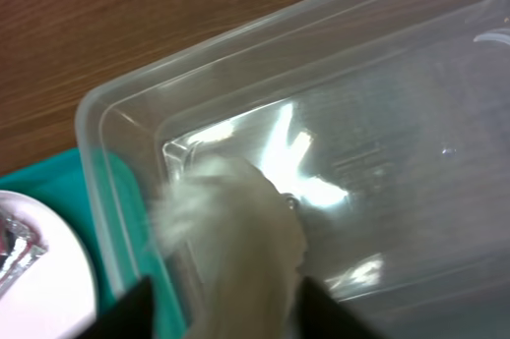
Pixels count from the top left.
Q1. Please find the distance between the round white plate at x=45, y=309 and the gripper's fingertips.
a) 49.2 centimeters b) 23.8 centimeters
A1. b

